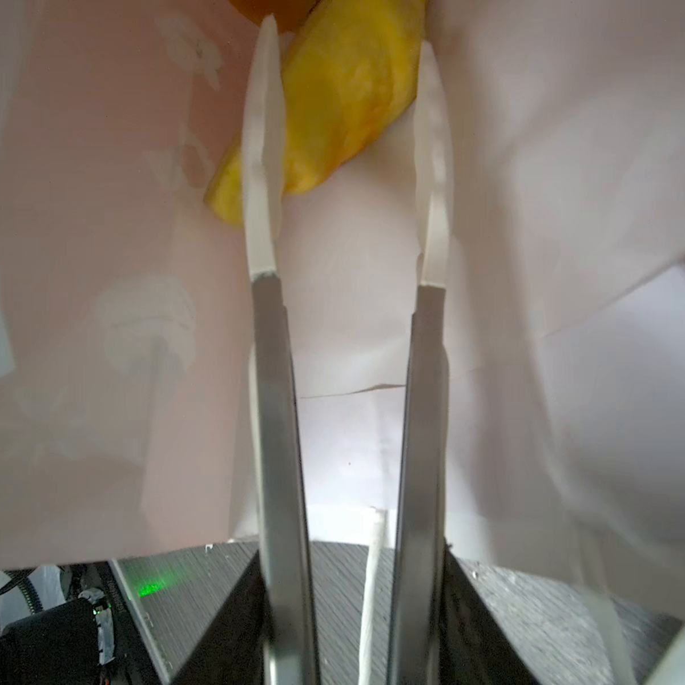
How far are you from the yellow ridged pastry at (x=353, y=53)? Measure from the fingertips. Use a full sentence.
The gap from the gripper tips to the yellow ridged pastry at (x=353, y=53) is around 15 cm.
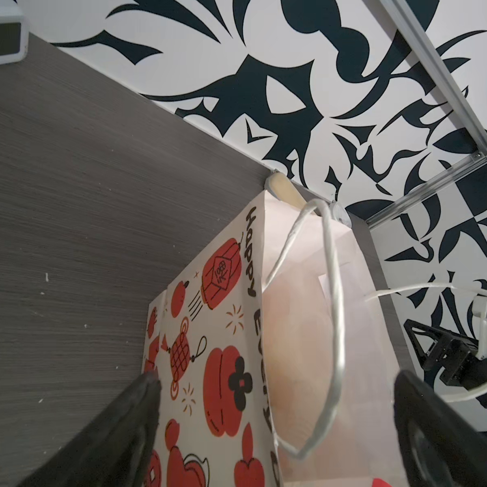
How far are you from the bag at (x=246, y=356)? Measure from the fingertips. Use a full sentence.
The gap from the gripper tips to the bag at (x=246, y=356) is around 9 cm.
